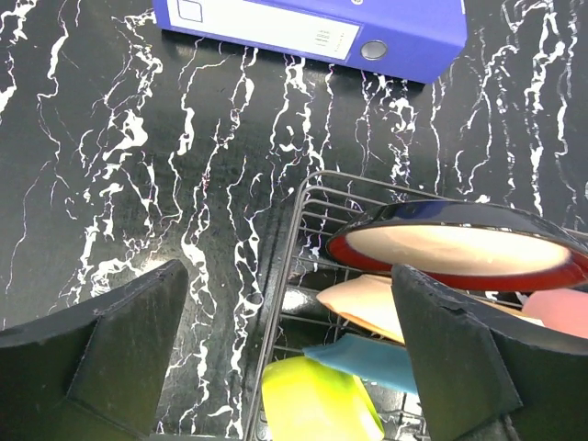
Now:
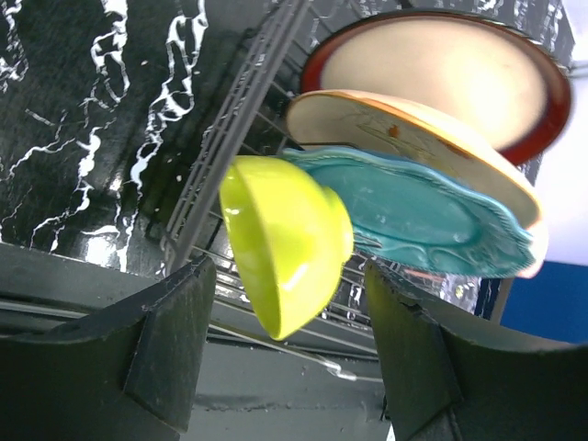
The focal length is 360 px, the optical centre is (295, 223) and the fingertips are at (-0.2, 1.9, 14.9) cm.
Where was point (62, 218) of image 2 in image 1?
[194, 408]
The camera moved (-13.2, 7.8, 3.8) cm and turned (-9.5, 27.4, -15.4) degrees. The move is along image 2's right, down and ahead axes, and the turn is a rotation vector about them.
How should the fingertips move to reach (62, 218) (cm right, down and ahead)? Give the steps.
Same point in image 1: (194, 408)
Lens distortion: small
Without the rotation = (194, 408) rotated by (9.5, -27.4, 15.4) degrees = (-79, 318)
Disparity in x = -79 − 62 = -141 px
Pixels from centre = -79 − 295 = -374 px
Depth = (focal length × move right − pixels from centre × move ahead) / disparity = (360 × (-13.2) − (-374) × 3.8) / (-141) = (-4752 − (-1421.2)) / (-141) = -3330.8 / (-141) = 23.6 cm
Right of the camera ≈ -15.5 cm
Down from the camera ≈ -0.4 cm
From the fingertips = (right, down, depth) − fingertips = (-15.5, -0.4, 23.6) − (-0.2, 1.9, 14.9) = (-15.3, -2.3, 8.7) cm
Would the fingertips close on that exact spot? no
